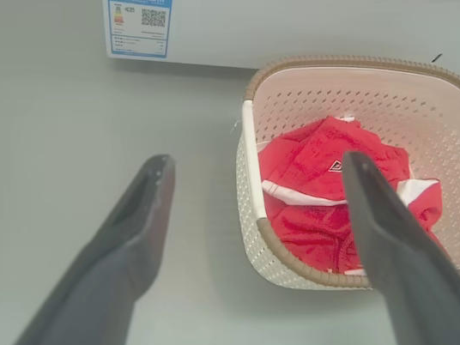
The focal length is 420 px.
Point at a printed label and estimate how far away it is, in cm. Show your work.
Position in the image: (140, 10)
Opposite edges: (109, 20), (169, 26)
Size in pixels = √((169 − 109)² + (26 − 20)²) = 60 px
Actual size ≈ 6.5 cm
Distance = focal length × actual size / size in pixels = 420 × 6.5 / 60 = 45.5 cm
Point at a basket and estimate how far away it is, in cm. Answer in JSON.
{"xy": [414, 105], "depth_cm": 51.8}
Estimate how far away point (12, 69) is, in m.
0.51
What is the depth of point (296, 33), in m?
0.51
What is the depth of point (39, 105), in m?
0.49
